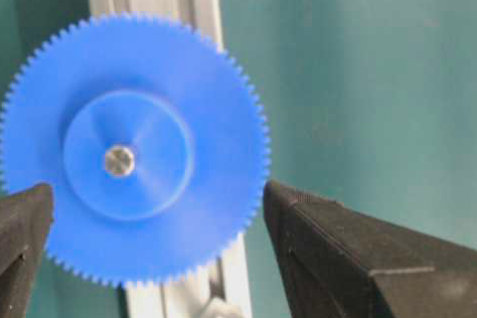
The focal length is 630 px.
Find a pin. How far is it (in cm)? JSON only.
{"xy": [117, 160], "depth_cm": 24.3}
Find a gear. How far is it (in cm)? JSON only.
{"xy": [134, 150], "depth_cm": 25.4}
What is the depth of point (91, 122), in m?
0.258
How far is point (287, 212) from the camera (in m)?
0.142
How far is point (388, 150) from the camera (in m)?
0.298
